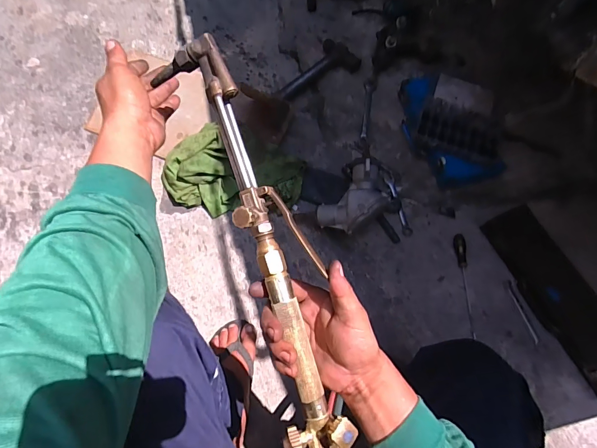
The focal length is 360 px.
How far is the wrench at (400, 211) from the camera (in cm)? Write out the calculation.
Edge pixels: (386, 175), (409, 236)
Physical size across the view ≈ 16.0 cm
Size in the image = √((409 − 386)² + (236 − 175)²) = 65 px
Depth = focal length × physical size ÷ size in the image = 360 × 16.0 ÷ 65 = 88.6 cm
